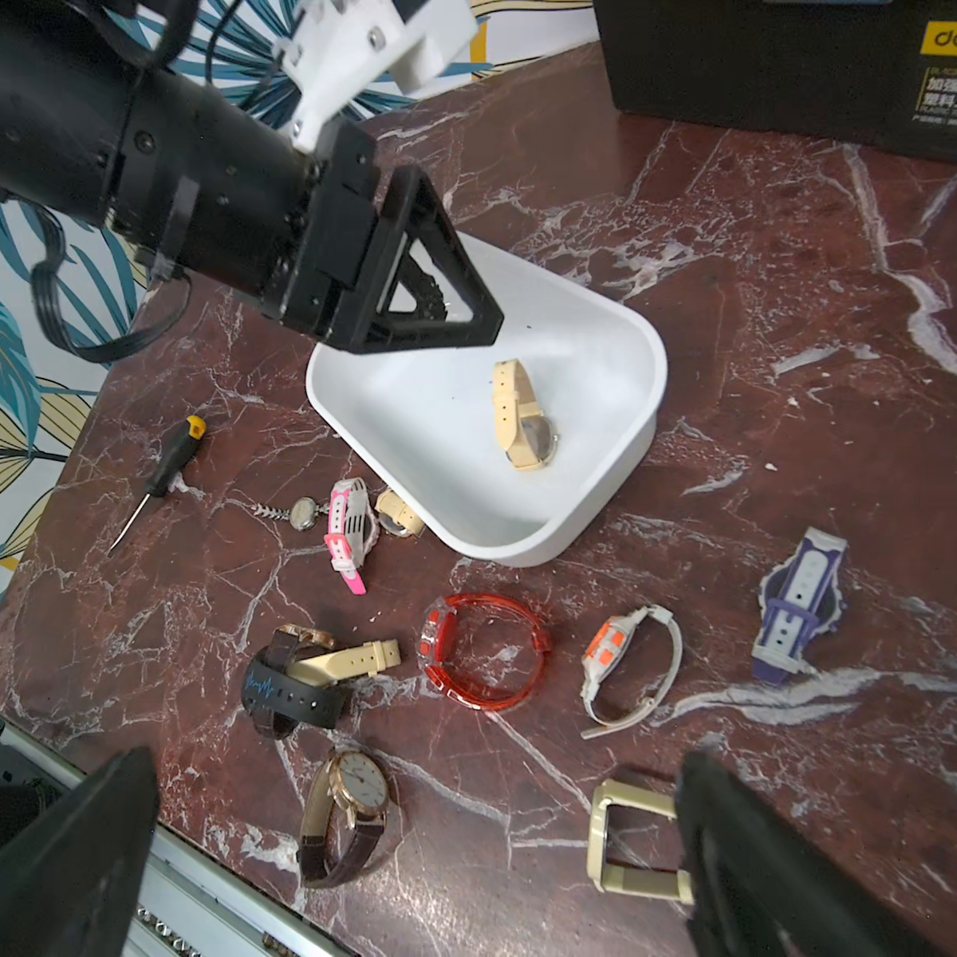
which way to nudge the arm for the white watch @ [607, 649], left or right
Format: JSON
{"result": "right"}
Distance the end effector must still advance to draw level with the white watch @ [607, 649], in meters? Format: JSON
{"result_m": 0.148}
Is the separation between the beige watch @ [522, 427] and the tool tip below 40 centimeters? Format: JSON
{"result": true}
